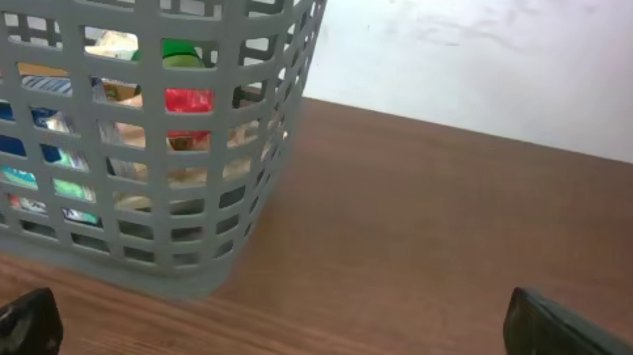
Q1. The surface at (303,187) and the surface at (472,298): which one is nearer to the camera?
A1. That's the surface at (472,298).

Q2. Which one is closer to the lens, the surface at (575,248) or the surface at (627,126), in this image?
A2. It looks like the surface at (575,248) is nearer.

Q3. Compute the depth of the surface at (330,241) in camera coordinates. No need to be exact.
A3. The surface at (330,241) sits about 37 centimetres away.

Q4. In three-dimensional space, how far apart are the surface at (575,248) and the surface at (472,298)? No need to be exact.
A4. About 15 centimetres apart.

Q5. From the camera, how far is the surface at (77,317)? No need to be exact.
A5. The surface at (77,317) sits about 27 centimetres away.

